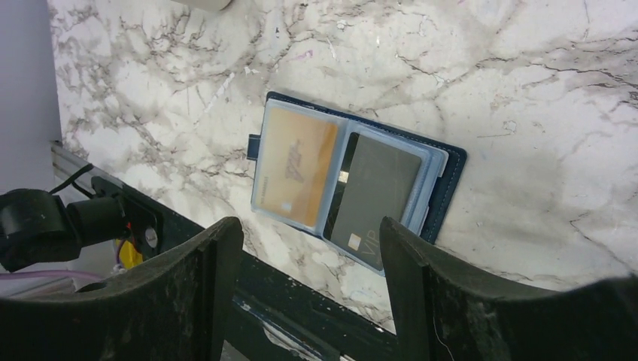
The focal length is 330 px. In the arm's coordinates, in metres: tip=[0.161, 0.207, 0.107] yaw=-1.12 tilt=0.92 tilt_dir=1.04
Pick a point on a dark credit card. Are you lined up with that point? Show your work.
Dark credit card: at (379, 167)
Where the gripper would land if lowered straight down: (387, 195)
Error right in the picture ≈ -0.006 m
Error up in the picture ≈ 0.018 m
Picture right, in the arm's axes = (cos(yaw), sin(yaw)) = (cos(-1.12), sin(-1.12)) = (0.436, -0.900)
Picture up, in the arm's axes = (-sin(yaw), cos(yaw)) = (0.900, 0.436)
Move = error right × picture right + error up × picture up = -0.006 × (0.436, -0.900) + 0.018 × (0.900, 0.436) = (0.014, 0.013) m
Target = tip + move = (0.161, 0.207) + (0.014, 0.013) = (0.175, 0.220) m
Distance to move = √(0.014² + 0.013²) = 0.019 m
Lined up (within 0.02 m)? 0.019 < 0.02, so yes
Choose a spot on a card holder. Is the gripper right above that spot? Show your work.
Card holder: at (311, 131)
Where the gripper would land if lowered straight down: (387, 195)
Error right in the picture ≈ -0.058 m
Error up in the picture ≈ 0.041 m
Picture right, in the arm's axes = (cos(yaw), sin(yaw)) = (cos(-1.12), sin(-1.12)) = (0.436, -0.900)
Picture up, in the arm's axes = (-sin(yaw), cos(yaw)) = (0.900, 0.436)
Move = error right × picture right + error up × picture up = -0.058 × (0.436, -0.900) + 0.041 × (0.900, 0.436) = (0.012, 0.070) m
Target = tip + move = (0.161, 0.207) + (0.012, 0.070) = (0.173, 0.277) m
Distance to move = √(0.012² + 0.070²) = 0.071 m
Lined up (within 0.02 m)? 0.071 ≥ 0.02, so no
